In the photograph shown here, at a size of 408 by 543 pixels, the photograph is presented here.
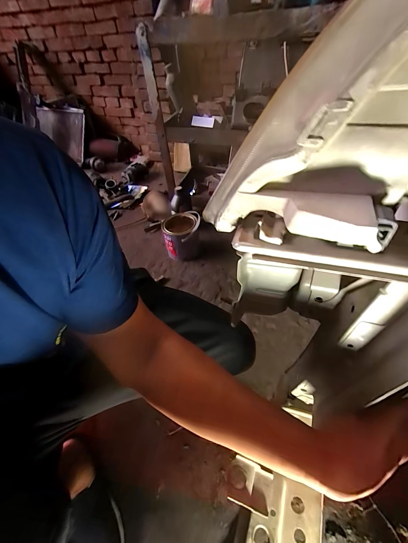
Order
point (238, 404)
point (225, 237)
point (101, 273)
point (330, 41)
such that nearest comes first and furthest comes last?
point (330, 41)
point (101, 273)
point (238, 404)
point (225, 237)

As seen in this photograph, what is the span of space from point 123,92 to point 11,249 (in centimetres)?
195.0

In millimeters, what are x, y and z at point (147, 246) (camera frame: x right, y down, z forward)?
(-291, -129, 1286)

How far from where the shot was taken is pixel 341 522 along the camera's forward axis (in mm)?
550

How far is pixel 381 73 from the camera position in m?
0.146

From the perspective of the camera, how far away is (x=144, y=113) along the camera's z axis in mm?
1684

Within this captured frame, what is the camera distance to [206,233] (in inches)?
50.07

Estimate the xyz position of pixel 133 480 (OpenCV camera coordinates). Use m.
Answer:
(-0.182, 0.540, 0.641)

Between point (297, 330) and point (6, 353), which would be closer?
point (6, 353)

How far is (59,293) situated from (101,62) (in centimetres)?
199.9

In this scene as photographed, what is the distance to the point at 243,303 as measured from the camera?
357mm

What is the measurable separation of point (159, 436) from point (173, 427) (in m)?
0.045

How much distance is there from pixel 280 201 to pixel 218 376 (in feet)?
0.809

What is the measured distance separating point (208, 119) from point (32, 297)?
1.047 meters

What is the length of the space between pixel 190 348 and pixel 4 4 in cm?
239.7

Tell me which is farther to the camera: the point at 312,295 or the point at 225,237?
the point at 225,237

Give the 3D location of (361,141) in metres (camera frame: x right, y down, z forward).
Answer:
(0.105, -0.087, 0.166)

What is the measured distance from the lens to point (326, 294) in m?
0.303

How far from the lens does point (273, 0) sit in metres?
0.852

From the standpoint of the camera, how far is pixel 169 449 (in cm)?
68.0

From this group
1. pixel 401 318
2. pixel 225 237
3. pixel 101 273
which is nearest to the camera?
pixel 401 318

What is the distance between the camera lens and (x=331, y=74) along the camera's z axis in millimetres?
161
